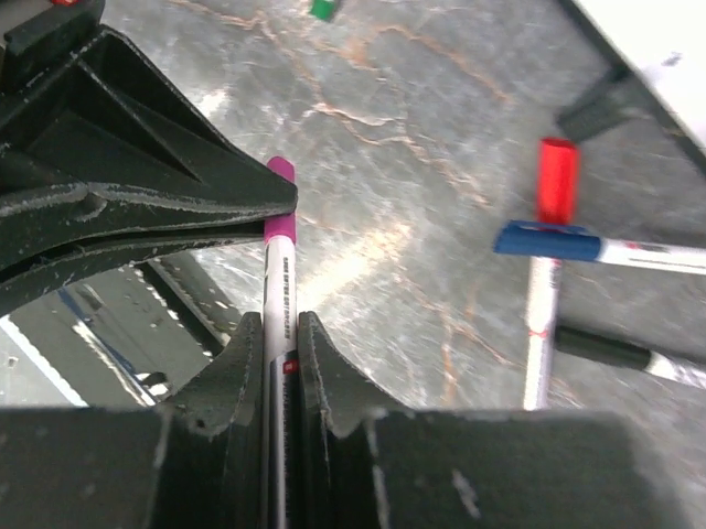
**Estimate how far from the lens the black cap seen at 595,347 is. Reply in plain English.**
Relative to the camera, the black cap seen at 595,347 sits at a depth of 21.9 centimeters.

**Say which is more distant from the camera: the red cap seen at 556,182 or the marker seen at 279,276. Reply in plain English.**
Depth comparison of the red cap seen at 556,182 and the marker seen at 279,276: the farther is the red cap.

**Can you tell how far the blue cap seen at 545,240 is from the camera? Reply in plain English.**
The distance from the camera to the blue cap seen at 545,240 is 19.7 centimeters.

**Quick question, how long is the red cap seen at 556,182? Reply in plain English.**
The longest measurement of the red cap seen at 556,182 is around 3.5 centimeters.

